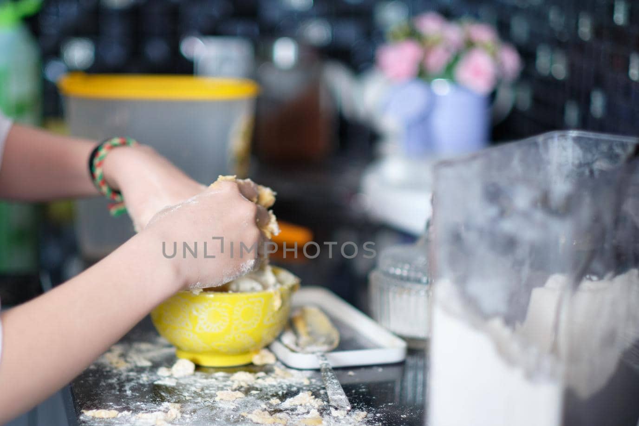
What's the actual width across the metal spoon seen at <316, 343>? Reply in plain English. 4.0 centimeters or so.
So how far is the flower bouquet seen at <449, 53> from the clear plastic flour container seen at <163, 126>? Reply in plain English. approx 50.5 centimeters
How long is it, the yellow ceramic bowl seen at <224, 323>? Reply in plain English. around 11.2 centimeters
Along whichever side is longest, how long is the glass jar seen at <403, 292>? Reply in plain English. My estimate is 9.3 centimeters.
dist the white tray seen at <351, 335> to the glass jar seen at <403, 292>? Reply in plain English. Close to 6.3 centimeters.
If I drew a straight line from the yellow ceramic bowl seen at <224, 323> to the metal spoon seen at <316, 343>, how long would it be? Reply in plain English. The distance is about 10.7 centimeters.
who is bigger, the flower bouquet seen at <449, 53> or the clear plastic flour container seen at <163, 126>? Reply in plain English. The clear plastic flour container is physically larger.
